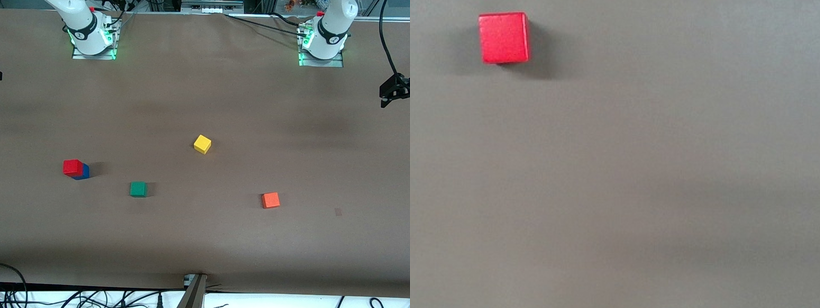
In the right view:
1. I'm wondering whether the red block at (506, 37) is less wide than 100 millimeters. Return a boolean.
True
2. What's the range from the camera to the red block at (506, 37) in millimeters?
484
